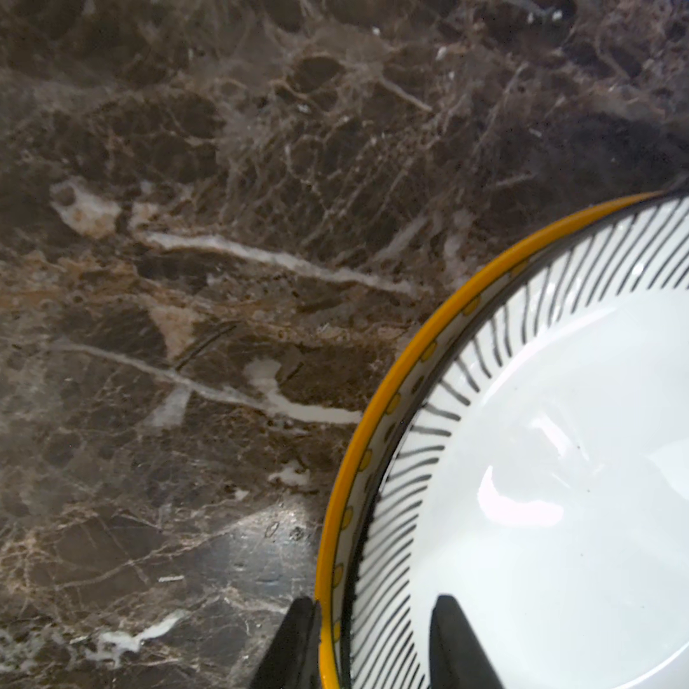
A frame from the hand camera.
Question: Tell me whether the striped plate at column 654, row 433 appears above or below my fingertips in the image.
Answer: above

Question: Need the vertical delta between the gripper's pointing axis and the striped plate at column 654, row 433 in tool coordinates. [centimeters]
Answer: up: 1.4

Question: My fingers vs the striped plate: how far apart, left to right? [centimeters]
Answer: right: 9.1

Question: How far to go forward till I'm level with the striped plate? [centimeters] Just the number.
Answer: 5.1

